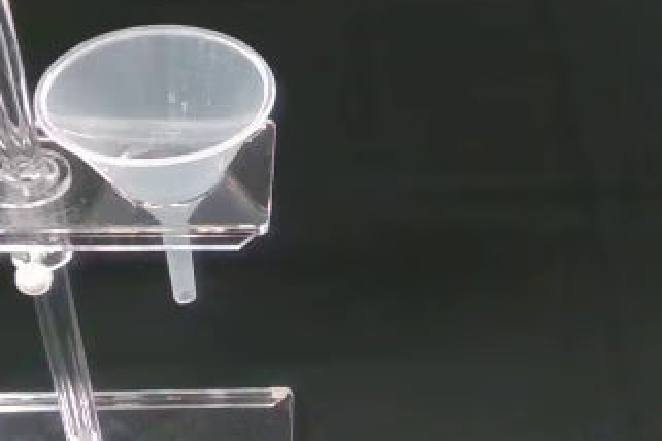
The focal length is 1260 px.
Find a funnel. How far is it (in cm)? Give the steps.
Location: (159, 122)
Opposite edges: (114, 188), (268, 67)
Size in the image = sqrt((268 - 114)^2 + (188 - 67)^2) = 196 px
Actual size: about 7.6 cm
Depth = focal length * actual size / size in the image = 1260 * 7.6 / 196 = 48.9 cm
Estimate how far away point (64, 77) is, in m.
0.49
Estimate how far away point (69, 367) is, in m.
0.57
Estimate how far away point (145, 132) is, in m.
0.52
